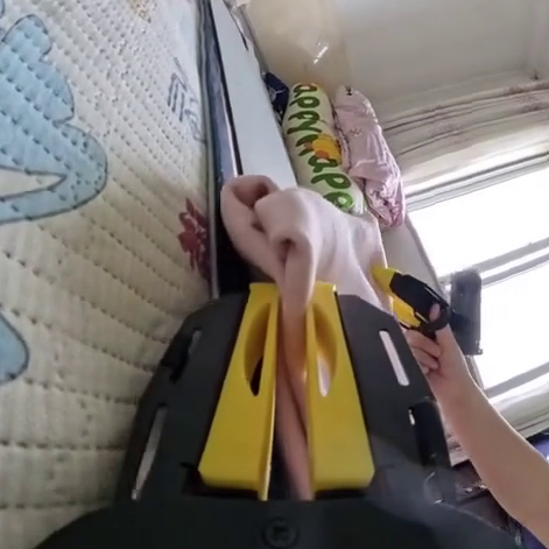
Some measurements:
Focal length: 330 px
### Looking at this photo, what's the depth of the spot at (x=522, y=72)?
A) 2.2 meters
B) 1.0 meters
A) 2.2 meters

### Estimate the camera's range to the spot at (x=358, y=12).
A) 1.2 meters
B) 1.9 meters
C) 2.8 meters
B) 1.9 meters

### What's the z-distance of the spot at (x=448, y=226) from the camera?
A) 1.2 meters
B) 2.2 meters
B) 2.2 meters

